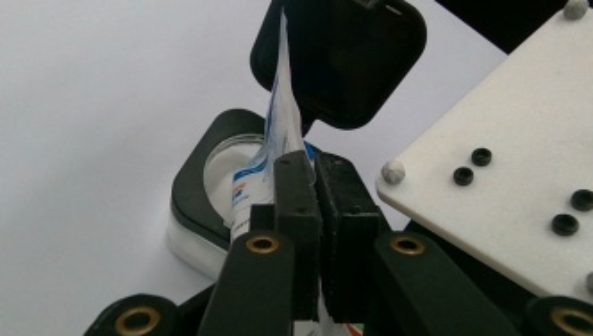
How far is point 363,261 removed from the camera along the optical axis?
83 millimetres

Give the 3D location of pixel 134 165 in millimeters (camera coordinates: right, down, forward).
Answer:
(-113, -2, 262)

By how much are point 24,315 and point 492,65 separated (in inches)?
19.54

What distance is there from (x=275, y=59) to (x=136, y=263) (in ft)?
0.490

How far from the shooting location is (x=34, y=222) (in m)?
0.224

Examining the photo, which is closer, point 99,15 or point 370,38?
point 370,38

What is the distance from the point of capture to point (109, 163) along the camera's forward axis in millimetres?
257

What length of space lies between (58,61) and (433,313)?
0.315 m

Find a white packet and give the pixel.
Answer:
[281,134]

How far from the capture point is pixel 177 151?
0.912ft

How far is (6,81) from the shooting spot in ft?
0.851

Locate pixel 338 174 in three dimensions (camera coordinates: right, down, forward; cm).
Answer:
(1.1, 0.2, 10.0)

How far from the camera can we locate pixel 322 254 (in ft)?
0.287

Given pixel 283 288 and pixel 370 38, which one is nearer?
pixel 283 288

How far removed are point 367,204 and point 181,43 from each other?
0.951 ft

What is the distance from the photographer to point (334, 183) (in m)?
0.095

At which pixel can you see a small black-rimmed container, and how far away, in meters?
(200, 190), 0.184 meters

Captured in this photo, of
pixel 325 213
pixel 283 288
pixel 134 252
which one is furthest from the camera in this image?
pixel 134 252

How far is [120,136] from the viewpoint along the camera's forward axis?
0.269 metres
